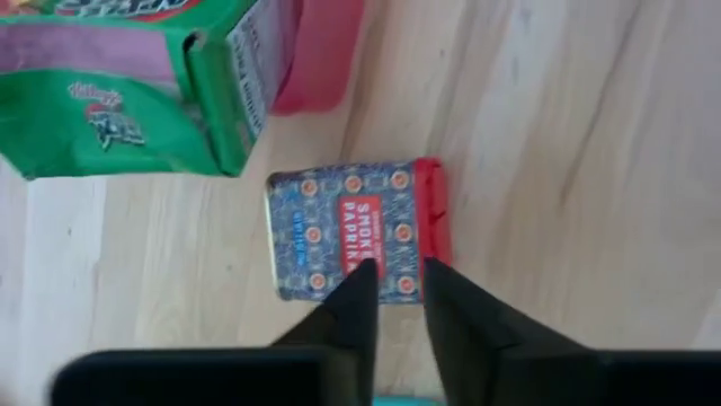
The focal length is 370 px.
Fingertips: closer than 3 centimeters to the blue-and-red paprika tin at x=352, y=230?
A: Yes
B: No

B: No

